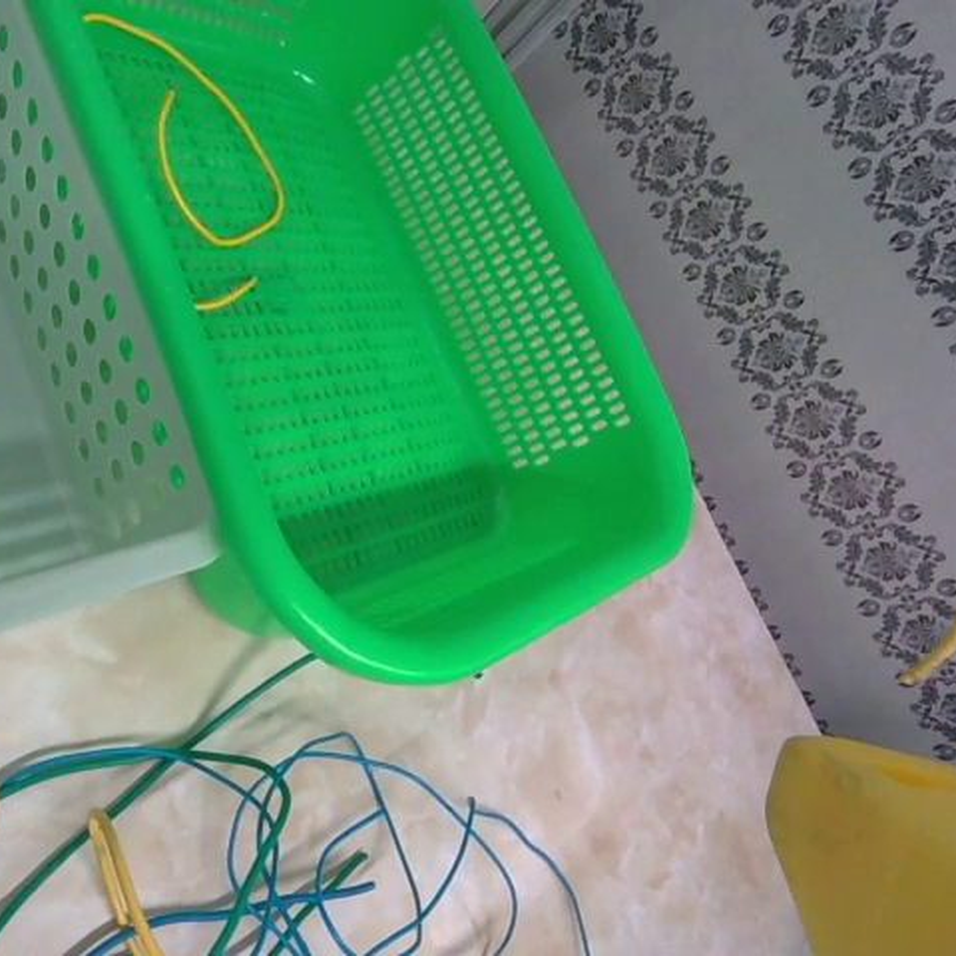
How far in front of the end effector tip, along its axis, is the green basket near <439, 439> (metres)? 0.317 m.
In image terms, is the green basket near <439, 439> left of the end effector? No.
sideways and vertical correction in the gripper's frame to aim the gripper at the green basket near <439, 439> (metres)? 0.031 m right, then 0.090 m down.
